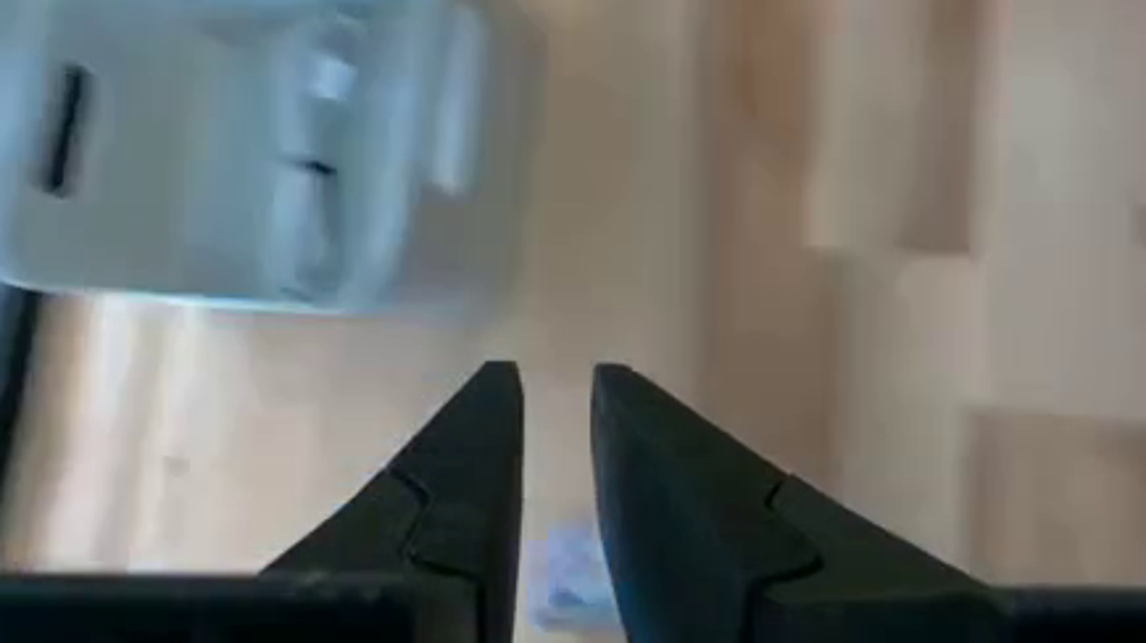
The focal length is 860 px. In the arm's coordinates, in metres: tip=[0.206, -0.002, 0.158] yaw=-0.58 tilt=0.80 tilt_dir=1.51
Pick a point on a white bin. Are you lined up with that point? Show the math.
White bin: pixel (272, 154)
Where the gripper would land, going straight down: (765, 488)
Error right in the image ≈ -0.190 m
Error up in the image ≈ 0.146 m
Image right, in the arm's axes = (cos(yaw), sin(yaw)) = (cos(-0.58), sin(-0.58)) = (0.836, -0.548)
Image up, in the arm's axes = (-sin(yaw), cos(yaw)) = (0.548, 0.836)
Move = error right * image right + error up * image up = -0.190 * (0.836, -0.548) + 0.146 * (0.548, 0.836) = (-0.079, 0.226) m
New position = tip + move = (0.206, -0.002) + (-0.079, 0.226) = (0.127, 0.224) m
Length of the move = sqrt((-0.079)^2 + 0.226^2) = 0.239 m
Lined up (within 0.02 m)? 0.239 >= 0.02, so no
